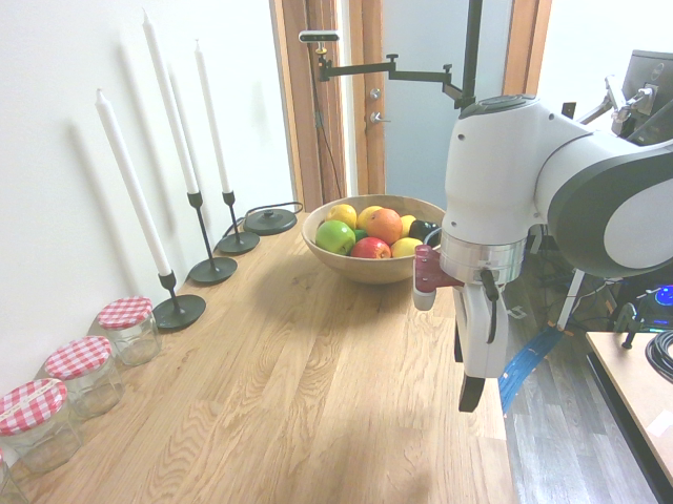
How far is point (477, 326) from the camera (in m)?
0.392
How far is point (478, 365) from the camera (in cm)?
40.4
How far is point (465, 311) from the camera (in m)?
0.451
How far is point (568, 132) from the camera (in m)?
0.380
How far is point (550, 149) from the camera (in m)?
0.386
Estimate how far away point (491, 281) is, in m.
0.406
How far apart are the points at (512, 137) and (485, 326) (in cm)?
17.3
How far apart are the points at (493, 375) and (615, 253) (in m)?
0.163
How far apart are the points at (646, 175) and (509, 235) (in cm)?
12.9
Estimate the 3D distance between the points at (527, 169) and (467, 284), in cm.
13.0
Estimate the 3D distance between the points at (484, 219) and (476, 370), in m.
0.147
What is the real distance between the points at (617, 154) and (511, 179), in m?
0.081
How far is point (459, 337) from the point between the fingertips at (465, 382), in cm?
5.8
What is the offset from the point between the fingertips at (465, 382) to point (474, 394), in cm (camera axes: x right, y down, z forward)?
-0.8, -0.6, -6.2
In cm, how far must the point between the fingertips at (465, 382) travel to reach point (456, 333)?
6.4
